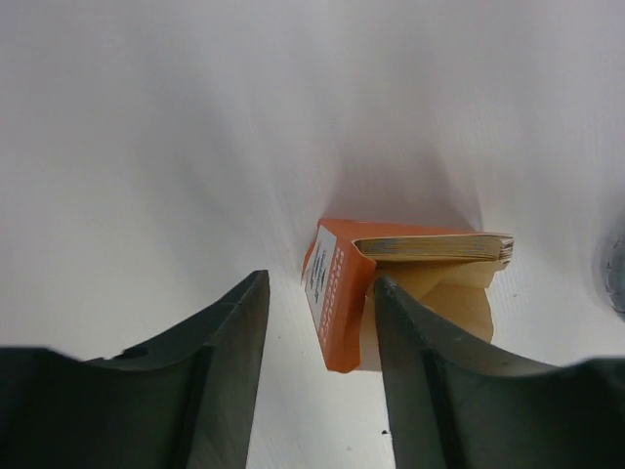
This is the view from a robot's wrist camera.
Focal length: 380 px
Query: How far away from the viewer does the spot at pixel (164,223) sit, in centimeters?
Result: 26.5 cm.
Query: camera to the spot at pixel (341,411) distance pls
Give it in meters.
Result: 0.314 m.
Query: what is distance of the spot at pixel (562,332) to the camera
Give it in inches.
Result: 12.1 in.
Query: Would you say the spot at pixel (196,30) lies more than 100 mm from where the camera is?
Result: Yes.
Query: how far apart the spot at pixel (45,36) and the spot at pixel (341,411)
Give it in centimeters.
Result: 33.6 cm.
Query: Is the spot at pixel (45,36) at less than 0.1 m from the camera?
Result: No.
